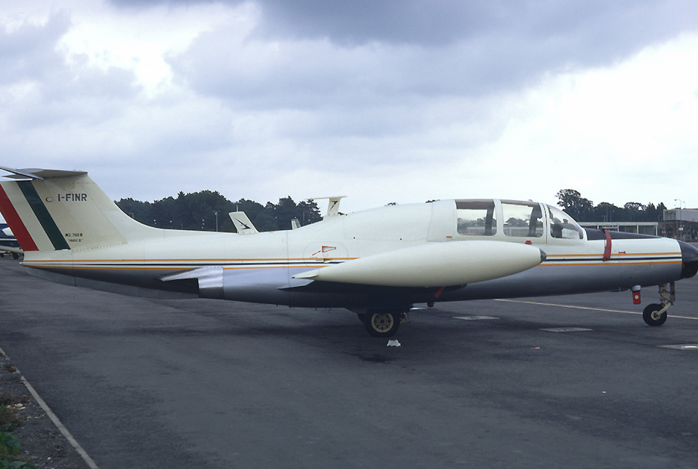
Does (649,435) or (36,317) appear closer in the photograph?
(649,435)

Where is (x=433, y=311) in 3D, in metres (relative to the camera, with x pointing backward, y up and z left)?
(-17.82, -2.23, -2.45)

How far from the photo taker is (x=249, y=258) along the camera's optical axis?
42.2ft

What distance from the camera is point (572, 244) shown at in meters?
13.3

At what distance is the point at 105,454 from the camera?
19.1 feet

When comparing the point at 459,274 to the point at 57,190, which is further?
the point at 57,190

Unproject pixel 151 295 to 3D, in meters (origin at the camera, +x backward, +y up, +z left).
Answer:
(-13.40, -1.34, 4.33)

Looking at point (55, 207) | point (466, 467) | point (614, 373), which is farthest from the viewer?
point (55, 207)

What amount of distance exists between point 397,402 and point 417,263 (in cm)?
371

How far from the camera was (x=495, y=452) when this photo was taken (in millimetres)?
5817

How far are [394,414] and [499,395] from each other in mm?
1677

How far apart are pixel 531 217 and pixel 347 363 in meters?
5.32

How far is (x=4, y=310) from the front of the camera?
18.8 metres

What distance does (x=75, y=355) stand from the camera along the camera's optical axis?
11.2 m

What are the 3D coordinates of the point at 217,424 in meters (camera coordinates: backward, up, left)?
(-6.85, -2.14, 1.48)

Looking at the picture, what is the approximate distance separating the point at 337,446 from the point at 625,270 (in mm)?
9806

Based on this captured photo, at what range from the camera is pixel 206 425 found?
6825mm

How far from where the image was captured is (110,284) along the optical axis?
44.5 feet

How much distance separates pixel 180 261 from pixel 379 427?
763 centimetres

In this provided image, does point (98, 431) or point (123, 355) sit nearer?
point (98, 431)

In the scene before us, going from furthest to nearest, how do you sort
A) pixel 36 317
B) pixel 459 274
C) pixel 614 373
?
pixel 36 317 > pixel 459 274 > pixel 614 373

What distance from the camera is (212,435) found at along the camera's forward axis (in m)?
6.47

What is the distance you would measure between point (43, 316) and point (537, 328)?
1339 centimetres
